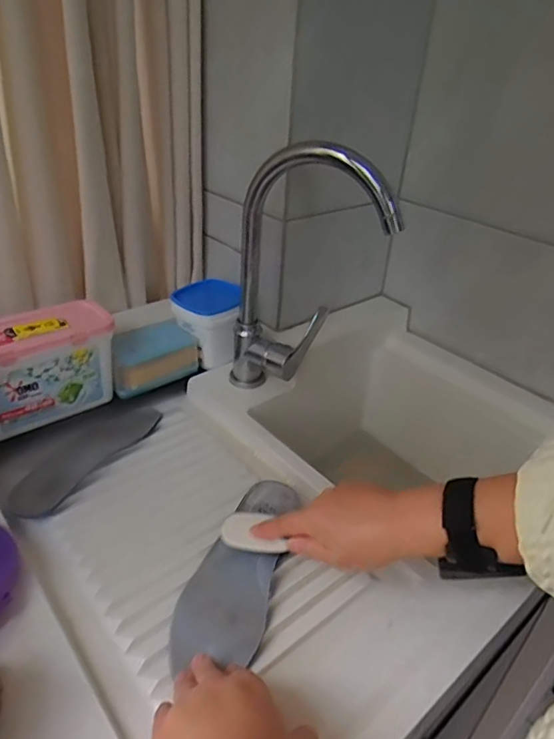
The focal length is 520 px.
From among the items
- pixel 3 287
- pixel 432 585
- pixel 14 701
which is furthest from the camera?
pixel 3 287

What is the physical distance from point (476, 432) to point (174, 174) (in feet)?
1.959

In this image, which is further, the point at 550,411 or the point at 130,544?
the point at 550,411

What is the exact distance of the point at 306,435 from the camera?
3.105ft

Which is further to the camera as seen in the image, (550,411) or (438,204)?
(438,204)

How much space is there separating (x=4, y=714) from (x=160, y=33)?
0.744 metres

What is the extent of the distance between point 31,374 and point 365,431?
0.547m

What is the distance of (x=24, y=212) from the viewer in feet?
2.126

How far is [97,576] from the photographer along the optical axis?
0.489 meters

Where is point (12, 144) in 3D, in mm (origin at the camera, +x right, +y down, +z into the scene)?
(-309, -263, 609)

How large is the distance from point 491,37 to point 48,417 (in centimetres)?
65.9

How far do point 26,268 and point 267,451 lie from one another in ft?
1.288

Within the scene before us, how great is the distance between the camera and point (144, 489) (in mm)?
593

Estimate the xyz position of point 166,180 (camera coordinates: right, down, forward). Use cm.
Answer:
(-16.7, -28.5, 78.3)

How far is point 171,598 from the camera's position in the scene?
18.67 inches

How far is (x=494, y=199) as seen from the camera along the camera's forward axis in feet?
2.588

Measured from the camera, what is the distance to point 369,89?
0.689m

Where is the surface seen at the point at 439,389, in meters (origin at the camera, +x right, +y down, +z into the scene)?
(0.249, 0.030, 0.795)

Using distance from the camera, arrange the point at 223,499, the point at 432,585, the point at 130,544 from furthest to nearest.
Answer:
the point at 223,499, the point at 130,544, the point at 432,585

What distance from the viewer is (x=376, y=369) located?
0.847 meters

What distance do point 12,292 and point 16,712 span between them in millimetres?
486

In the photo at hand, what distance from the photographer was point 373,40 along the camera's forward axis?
61.3 centimetres

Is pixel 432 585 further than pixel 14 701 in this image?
Yes
